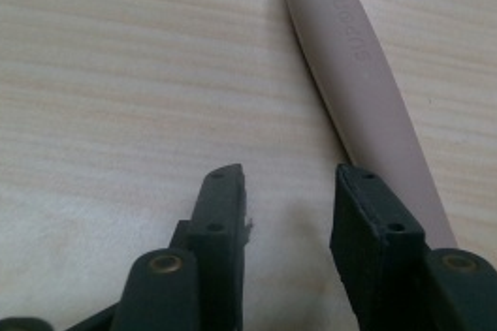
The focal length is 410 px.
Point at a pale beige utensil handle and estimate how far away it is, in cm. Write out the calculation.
Position in the image: (351, 72)
Opposite edges: (331, 114), (395, 87)
Apparent size = sqrt((395 - 331)^2 + (114 - 87)^2) = 69 px
Physical size ≈ 2.1 cm
Distance from the camera = focal length * physical size / apparent size = 410 * 2.1 / 69 = 12.5 cm
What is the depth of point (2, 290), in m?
0.100
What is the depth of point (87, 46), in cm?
12.6
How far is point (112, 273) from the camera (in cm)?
10.6
